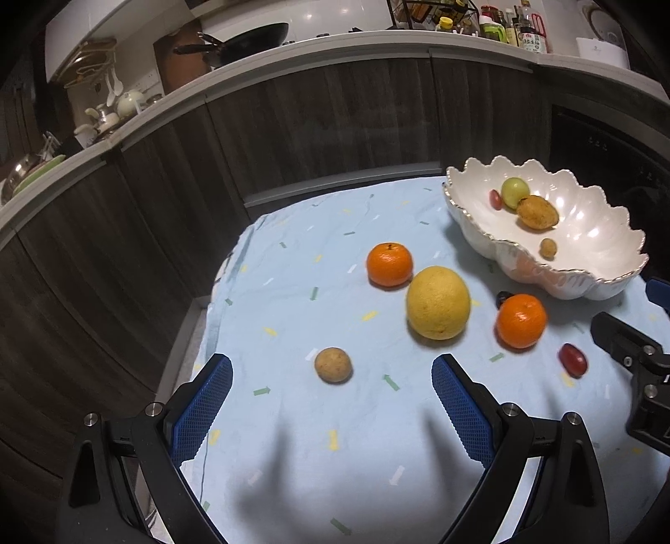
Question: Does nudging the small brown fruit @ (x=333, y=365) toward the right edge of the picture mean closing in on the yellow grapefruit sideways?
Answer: yes

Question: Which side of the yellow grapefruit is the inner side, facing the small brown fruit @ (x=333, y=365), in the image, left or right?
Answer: left

